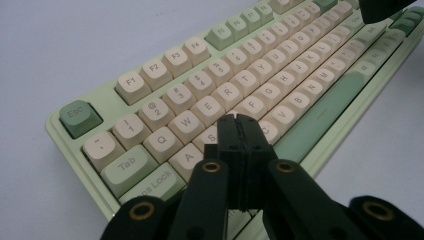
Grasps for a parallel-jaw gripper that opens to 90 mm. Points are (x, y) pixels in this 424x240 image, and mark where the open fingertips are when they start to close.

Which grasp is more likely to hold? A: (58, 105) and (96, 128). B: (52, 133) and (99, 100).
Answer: B

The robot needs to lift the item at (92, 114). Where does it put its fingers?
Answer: [[45, 135], [106, 97]]

